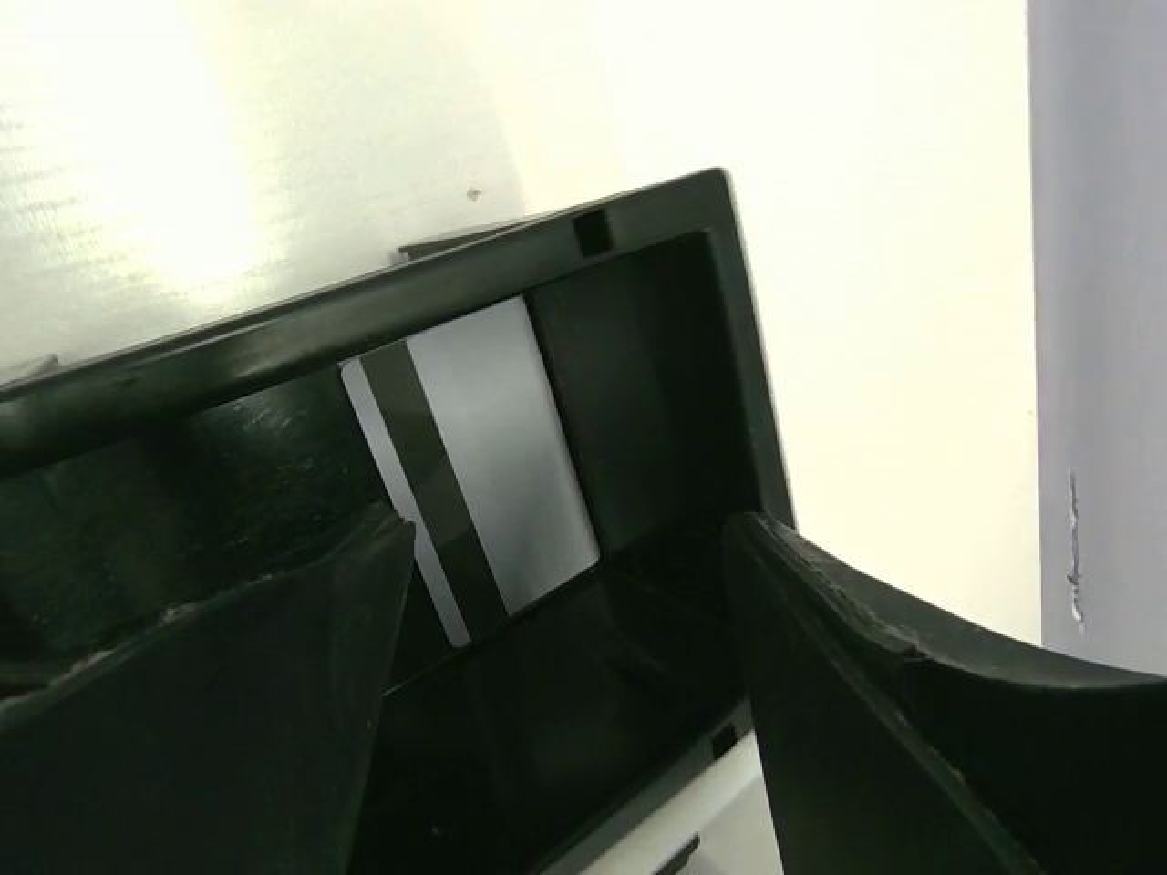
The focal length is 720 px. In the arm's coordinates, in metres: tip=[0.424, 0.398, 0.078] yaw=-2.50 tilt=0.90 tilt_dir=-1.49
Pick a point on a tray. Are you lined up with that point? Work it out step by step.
Tray: at (547, 247)
Spot straight below the gripper: (457, 476)
Gap right in the picture ≈ -0.017 m (as if seen from straight overhead; perspective puts the point's pixel right of the landing spot)
Gap up in the picture ≈ 0.053 m
Picture right, in the arm's axes = (cos(yaw), sin(yaw)) = (cos(-2.50), sin(-2.50)) = (-0.801, -0.598)
Picture up, in the arm's axes = (-sin(yaw), cos(yaw)) = (0.598, -0.801)
Move = gap right × picture right + gap up × picture up = -0.017 × (-0.801, -0.598) + 0.053 × (0.598, -0.801) = (0.045, -0.032) m
Goal = tip + move = (0.424, 0.398) + (0.045, -0.032) = (0.469, 0.366) m
Length of the move = √(0.045² + (-0.032)²) = 0.055 m
Lined up (within 0.02 m)? 0.055 ≥ 0.02, so no
